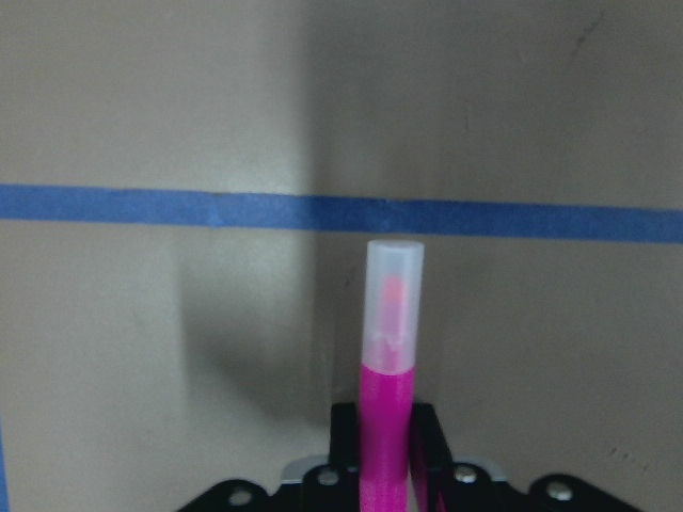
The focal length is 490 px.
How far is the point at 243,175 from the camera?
0.497 feet

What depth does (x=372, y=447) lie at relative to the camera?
149 millimetres

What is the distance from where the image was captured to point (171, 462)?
6.78 inches

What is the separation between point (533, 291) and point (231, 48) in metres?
0.119

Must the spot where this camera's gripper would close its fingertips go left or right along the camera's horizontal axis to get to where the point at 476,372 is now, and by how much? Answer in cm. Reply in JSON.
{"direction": "right", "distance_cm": 3.1}

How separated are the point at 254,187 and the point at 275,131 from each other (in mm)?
18

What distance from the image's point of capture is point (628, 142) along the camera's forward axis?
14.6 centimetres

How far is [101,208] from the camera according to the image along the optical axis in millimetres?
154

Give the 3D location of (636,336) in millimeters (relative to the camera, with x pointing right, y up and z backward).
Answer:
(94, -26, -160)

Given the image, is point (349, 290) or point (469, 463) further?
point (349, 290)

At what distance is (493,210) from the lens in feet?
0.498

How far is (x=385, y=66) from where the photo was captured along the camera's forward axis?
143mm

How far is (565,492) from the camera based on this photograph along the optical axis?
10.3 cm

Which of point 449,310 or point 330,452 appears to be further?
point 449,310

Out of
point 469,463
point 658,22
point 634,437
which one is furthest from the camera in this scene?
point 634,437

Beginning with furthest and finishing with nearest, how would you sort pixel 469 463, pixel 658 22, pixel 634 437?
pixel 634 437, pixel 658 22, pixel 469 463

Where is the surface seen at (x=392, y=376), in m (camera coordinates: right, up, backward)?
(0.014, -0.036, -0.145)

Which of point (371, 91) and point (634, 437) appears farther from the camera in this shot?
point (634, 437)

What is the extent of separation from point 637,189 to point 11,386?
214mm

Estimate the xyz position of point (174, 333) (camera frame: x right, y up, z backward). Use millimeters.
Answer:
(-57, -26, -162)

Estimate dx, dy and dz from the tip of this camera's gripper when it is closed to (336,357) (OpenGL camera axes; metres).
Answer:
(-0.015, 0.024, -0.003)

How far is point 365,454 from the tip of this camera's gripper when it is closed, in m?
0.012

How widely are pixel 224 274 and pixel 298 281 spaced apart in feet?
0.078

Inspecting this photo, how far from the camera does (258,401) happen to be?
6.59 inches

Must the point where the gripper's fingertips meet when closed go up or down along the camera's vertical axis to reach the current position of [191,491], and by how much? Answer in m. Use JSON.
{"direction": "down", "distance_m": 0.025}

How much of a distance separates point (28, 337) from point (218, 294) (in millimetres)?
66

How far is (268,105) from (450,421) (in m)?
0.118
